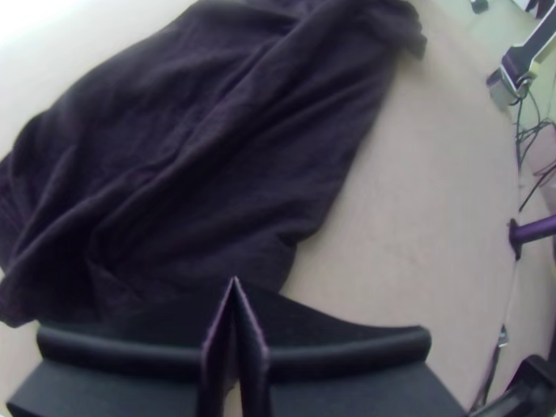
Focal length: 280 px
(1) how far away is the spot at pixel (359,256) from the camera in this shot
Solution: Approximately 22.2cm
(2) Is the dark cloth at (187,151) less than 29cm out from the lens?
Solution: Yes
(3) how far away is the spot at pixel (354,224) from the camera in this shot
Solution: Approximately 22.8cm
